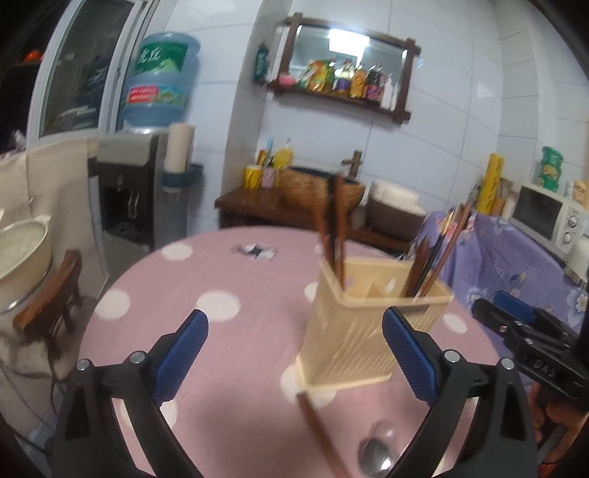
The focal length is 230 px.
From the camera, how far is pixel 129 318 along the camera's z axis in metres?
0.259

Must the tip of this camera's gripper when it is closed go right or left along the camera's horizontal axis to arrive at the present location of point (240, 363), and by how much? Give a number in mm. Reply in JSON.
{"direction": "left", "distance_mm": 69}

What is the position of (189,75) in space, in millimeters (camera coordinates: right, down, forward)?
(-406, -655, 607)

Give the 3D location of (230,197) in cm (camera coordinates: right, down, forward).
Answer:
(-26.5, -20.3, 89.4)

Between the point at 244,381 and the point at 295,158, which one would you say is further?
the point at 295,158

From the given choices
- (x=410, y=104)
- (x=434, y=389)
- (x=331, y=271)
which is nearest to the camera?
(x=434, y=389)

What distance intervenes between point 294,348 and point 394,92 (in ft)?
4.153

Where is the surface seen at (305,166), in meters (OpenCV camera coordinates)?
(0.056, -0.438, 1.184)

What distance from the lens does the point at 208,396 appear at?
0.656ft

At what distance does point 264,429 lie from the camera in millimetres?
180

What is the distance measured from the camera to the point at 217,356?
25.5cm

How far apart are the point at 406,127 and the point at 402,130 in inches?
1.15

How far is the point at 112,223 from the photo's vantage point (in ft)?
2.332

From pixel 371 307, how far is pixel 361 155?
3.724 ft

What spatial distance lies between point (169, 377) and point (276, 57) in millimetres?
1391

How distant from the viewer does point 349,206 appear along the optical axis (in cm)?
88.8

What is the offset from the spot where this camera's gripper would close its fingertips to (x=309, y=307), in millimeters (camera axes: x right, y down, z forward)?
(26, 71, 254)

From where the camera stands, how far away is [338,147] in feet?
3.673

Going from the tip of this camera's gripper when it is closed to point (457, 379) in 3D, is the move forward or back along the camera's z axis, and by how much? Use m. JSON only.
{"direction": "back", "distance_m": 0.079}

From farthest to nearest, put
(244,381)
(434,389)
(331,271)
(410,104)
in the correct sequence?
1. (410,104)
2. (244,381)
3. (331,271)
4. (434,389)

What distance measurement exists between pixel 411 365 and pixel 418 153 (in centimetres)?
131.6

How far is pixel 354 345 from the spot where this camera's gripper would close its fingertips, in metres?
0.104

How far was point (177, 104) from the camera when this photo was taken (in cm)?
63.3

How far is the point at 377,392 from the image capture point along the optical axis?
0.785 feet

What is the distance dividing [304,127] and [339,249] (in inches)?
43.36

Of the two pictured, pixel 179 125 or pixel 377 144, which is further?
pixel 377 144

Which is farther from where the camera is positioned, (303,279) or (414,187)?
(414,187)
